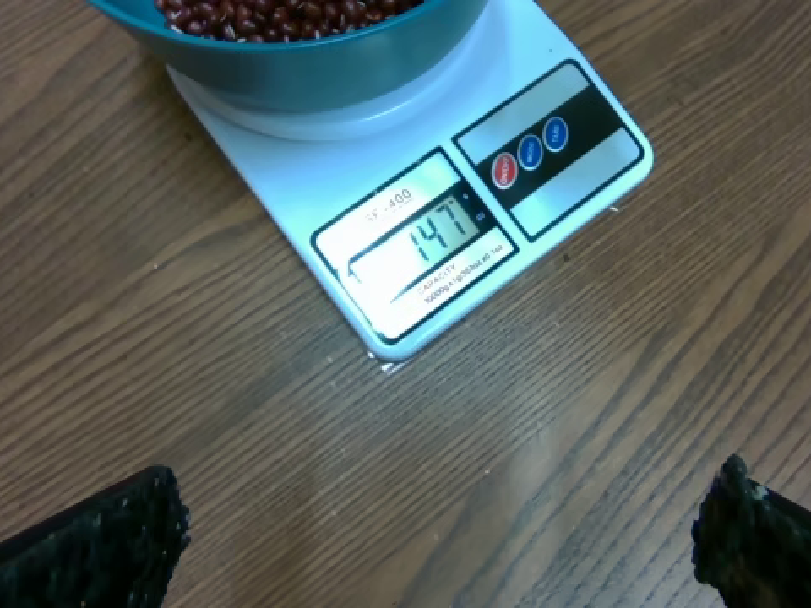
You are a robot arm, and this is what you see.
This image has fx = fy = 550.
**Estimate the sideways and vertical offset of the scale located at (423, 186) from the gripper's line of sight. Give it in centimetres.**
1.2 cm left and 1.6 cm up in the gripper frame.

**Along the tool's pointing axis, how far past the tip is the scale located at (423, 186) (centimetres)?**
That'd be 15.6 cm.

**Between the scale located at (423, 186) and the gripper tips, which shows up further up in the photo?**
In the photo, the scale located at (423, 186) appears further up.

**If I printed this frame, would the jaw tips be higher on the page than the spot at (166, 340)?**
No.

